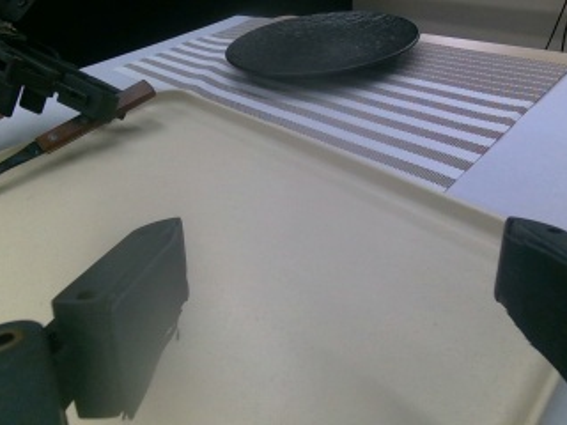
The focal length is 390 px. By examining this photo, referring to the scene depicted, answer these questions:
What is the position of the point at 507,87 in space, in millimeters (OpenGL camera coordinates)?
(190, 106, -313)

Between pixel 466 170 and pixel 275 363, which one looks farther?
pixel 466 170

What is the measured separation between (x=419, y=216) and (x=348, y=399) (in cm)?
10.6

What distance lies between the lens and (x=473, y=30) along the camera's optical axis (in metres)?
1.342

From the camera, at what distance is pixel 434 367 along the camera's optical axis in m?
0.142

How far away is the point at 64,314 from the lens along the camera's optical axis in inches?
2.50

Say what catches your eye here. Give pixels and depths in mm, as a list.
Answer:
- fork (64, 133): 318 mm

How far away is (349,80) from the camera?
0.368m

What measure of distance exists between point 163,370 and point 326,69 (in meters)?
0.291

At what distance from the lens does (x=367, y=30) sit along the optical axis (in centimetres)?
44.3

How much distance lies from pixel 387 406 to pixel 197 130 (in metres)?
0.259

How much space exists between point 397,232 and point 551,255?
0.411 ft

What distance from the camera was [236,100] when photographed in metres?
0.371

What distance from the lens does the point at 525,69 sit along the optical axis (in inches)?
13.18

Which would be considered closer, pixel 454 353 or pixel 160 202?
pixel 454 353

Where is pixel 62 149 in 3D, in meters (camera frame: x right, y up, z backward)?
(-0.185, 0.053, -0.333)

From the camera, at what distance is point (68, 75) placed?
0.297 meters

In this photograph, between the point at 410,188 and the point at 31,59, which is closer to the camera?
the point at 410,188
